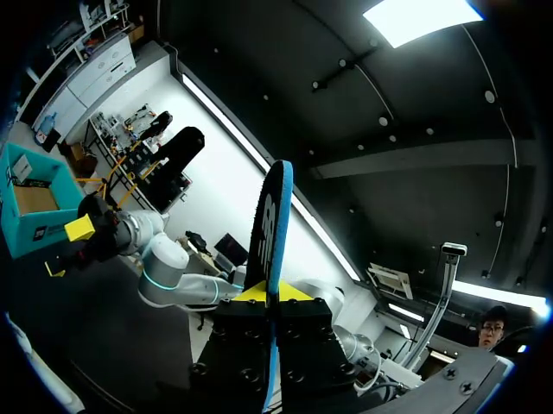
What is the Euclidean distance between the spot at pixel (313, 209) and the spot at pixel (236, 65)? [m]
About 3.252 metres
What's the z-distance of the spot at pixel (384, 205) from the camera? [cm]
About 276.3 centimetres
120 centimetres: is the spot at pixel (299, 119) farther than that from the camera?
Yes
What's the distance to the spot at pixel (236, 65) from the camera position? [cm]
About 259.1 centimetres
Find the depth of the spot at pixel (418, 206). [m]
About 2.102 metres
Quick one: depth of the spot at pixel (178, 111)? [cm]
About 269.5 centimetres
